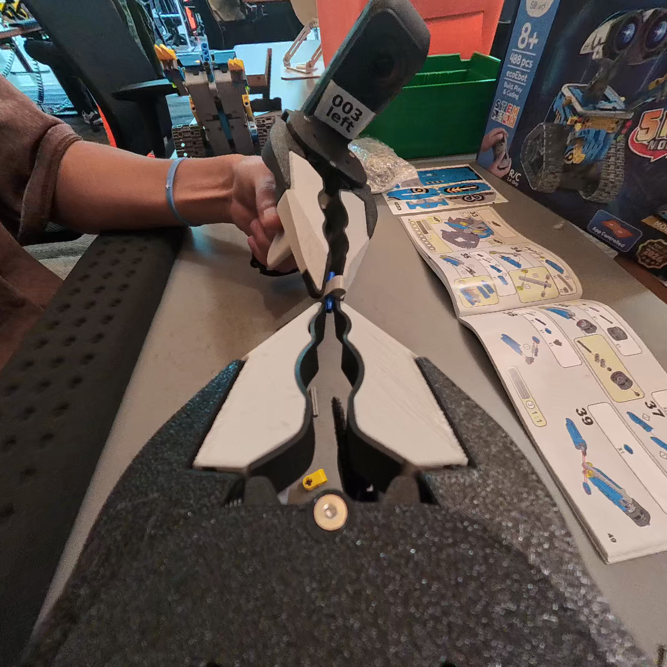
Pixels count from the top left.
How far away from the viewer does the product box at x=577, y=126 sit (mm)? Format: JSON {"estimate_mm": 318}
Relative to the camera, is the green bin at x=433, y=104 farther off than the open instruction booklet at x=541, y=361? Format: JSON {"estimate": true}
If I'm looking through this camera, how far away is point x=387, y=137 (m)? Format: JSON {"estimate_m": 0.46}
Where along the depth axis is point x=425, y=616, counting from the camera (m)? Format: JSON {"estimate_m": 0.04}
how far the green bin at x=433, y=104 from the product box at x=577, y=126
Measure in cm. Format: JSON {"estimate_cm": 20}
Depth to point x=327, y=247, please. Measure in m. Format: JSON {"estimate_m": 0.15}
